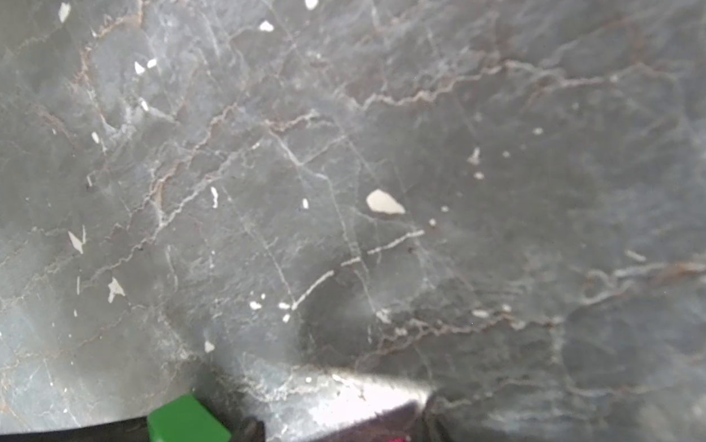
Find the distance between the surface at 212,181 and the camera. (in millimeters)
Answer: Close to 110 mm.
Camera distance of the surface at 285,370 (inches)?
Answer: The surface at 285,370 sits about 4.4 in away.
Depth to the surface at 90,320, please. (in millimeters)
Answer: Approximately 149 mm.
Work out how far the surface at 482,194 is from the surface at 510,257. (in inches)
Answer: My estimate is 0.5 in.
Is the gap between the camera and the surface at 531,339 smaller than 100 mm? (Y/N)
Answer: Y
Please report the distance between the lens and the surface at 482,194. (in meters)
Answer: Depth: 0.080 m.
